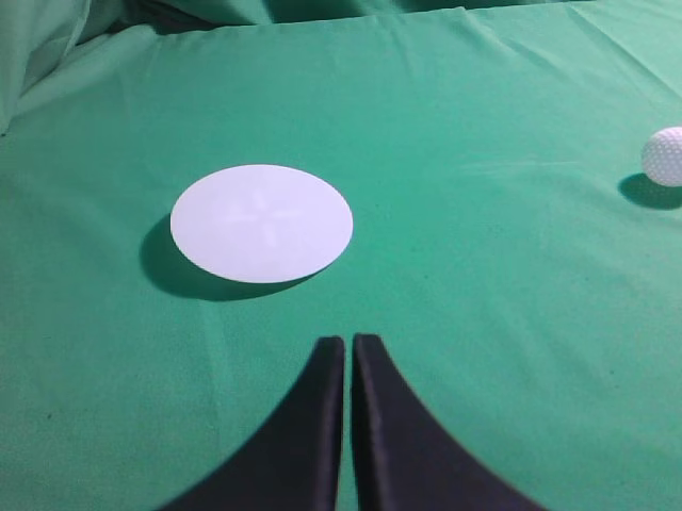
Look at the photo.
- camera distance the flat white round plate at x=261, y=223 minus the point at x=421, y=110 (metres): -0.123
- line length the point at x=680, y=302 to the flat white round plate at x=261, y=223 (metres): 0.246
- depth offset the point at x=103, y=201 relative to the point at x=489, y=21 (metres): -0.247
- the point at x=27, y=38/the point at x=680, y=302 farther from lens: point at x=27, y=38
